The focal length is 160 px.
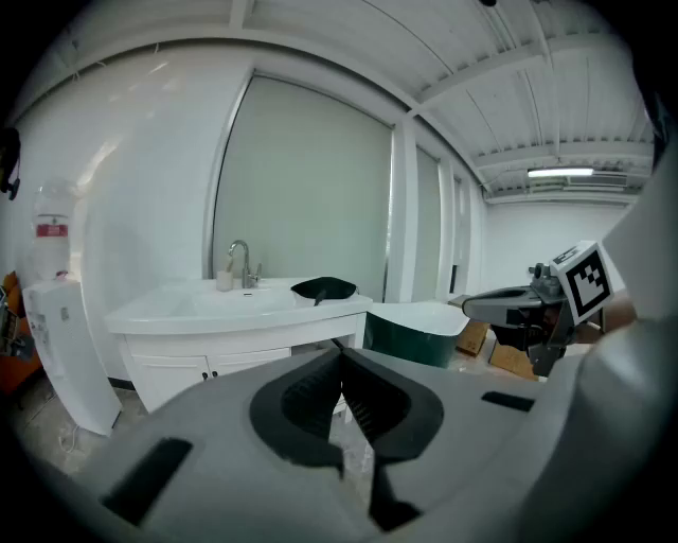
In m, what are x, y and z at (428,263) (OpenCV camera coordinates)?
(1.166, -0.088, 1.902)

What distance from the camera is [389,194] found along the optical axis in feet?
4.921

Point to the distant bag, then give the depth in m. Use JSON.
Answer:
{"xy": [322, 287], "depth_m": 0.808}

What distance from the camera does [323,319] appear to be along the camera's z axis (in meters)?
0.577

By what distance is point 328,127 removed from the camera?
1118 millimetres

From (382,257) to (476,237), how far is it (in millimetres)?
2324

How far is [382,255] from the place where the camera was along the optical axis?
151.5cm

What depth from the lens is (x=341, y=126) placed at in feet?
3.848

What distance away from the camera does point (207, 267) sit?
0.783 meters

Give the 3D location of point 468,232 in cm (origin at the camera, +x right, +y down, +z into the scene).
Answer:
(222.2, -64.0, 224.5)

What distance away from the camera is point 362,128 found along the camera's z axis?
1284mm

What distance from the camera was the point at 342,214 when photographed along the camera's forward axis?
1.263 metres

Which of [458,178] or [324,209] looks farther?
[458,178]

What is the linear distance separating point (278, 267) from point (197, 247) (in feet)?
1.667

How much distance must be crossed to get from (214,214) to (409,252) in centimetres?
162.0

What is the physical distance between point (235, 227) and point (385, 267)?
1.308 m

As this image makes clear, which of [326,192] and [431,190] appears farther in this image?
[431,190]

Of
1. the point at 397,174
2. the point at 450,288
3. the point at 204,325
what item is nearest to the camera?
the point at 204,325
